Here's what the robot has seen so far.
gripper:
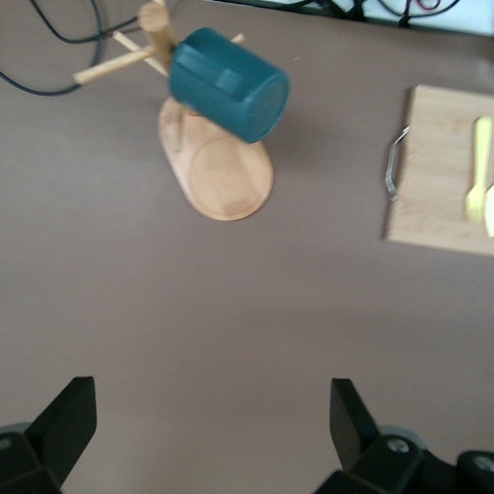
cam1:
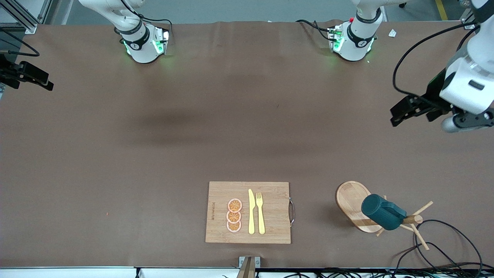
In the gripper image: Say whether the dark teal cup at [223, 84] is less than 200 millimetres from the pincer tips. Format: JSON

{"value": false}

